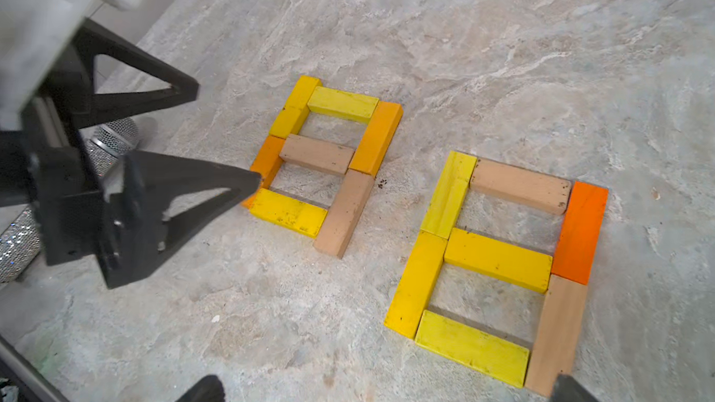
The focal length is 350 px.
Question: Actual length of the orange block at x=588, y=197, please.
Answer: The true length of the orange block at x=588, y=197, not its pixel size, is 8.9 centimetres.

